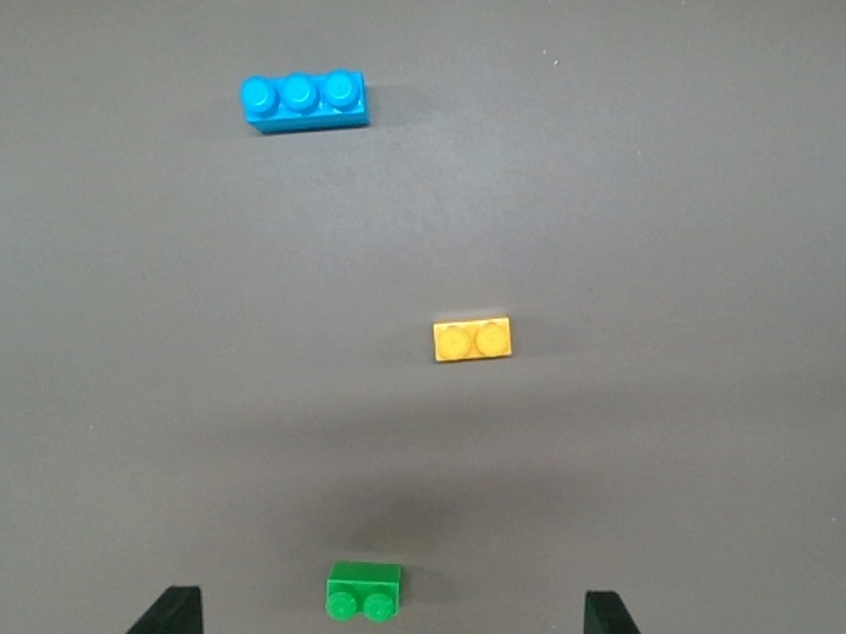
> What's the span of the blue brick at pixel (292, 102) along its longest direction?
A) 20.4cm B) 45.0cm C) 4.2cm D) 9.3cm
D
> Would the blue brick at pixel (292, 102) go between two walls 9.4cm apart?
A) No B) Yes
B
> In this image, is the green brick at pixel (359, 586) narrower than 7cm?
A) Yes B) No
A
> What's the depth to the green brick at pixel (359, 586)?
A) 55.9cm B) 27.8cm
A
